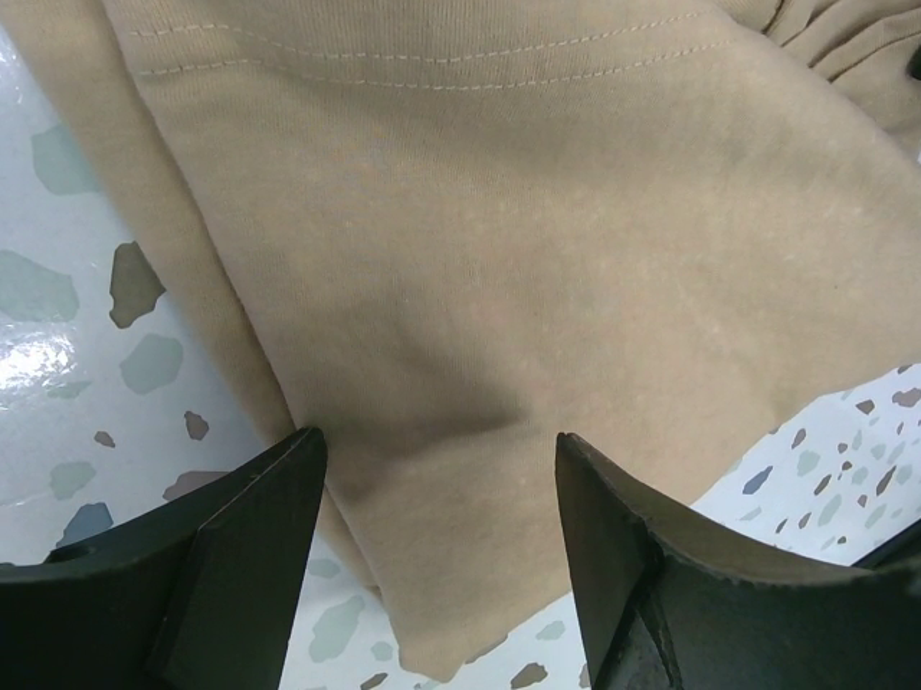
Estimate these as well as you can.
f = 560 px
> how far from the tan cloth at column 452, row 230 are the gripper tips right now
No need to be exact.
~6 centimeters
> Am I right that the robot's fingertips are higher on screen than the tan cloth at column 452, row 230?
no
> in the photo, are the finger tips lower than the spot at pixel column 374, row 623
no
